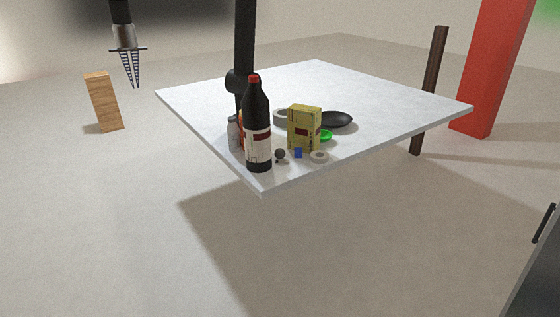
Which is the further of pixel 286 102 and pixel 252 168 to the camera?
pixel 286 102

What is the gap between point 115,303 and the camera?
133.0 centimetres

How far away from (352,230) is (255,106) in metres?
1.01

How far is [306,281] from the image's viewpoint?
4.610 feet

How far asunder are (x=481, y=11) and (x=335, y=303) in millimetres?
2199

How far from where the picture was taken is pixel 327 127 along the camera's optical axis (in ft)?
4.28

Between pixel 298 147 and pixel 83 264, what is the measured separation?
47.02 inches

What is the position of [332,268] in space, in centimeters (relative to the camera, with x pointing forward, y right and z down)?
(146.1, 24.0, 50.3)

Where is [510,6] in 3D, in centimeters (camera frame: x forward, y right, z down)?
(207.5, 149.9, -98.9)

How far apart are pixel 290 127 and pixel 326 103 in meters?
0.51

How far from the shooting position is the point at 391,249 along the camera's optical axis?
5.092 feet

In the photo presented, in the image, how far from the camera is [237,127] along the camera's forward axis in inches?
44.93

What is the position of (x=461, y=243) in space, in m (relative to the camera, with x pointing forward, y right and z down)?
(1.575, 0.897, 0.418)

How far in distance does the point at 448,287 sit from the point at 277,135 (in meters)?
0.98

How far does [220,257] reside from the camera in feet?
5.03

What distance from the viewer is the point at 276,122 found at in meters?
1.36

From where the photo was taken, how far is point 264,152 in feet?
3.35

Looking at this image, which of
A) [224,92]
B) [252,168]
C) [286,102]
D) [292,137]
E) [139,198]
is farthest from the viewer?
[139,198]

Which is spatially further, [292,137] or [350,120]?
[350,120]

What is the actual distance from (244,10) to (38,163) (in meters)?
2.09

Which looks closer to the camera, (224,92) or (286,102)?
(286,102)

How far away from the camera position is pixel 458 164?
2196 mm

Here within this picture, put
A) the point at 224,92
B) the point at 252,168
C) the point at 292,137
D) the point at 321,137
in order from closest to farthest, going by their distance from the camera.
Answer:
1. the point at 252,168
2. the point at 292,137
3. the point at 321,137
4. the point at 224,92
